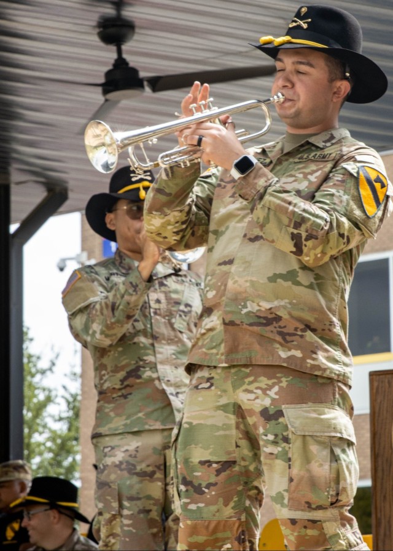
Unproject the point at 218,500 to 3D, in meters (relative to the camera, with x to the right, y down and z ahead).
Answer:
(0.07, 0.69, 5.53)

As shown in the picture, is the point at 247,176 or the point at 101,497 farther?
the point at 101,497

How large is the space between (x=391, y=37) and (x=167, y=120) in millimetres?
3023

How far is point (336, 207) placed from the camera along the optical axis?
5.56 meters

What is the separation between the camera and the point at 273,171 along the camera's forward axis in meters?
6.10

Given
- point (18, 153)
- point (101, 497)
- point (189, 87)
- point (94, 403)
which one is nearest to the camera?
point (101, 497)

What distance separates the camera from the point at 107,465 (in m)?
8.23

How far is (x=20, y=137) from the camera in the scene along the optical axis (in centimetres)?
1255

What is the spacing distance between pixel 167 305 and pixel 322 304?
10.3 feet

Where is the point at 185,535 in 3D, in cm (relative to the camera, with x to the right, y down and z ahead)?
(-3, 81, 560)

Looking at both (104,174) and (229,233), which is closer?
(229,233)

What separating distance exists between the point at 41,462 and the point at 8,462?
37384 millimetres

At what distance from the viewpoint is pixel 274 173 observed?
6.08 meters

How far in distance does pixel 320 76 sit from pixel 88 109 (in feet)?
19.5

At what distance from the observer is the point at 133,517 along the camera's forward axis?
8030 mm

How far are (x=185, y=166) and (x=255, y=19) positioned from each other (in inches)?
138

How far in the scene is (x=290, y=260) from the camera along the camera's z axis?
18.6 feet

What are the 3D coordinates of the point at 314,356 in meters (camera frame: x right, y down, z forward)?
(0.36, 0.25, 5.49)

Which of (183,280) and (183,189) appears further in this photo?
(183,280)

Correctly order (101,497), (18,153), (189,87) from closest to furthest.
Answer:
1. (101,497)
2. (189,87)
3. (18,153)

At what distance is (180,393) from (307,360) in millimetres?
3002

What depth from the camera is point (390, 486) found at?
596 centimetres

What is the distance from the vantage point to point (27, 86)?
11.0 metres
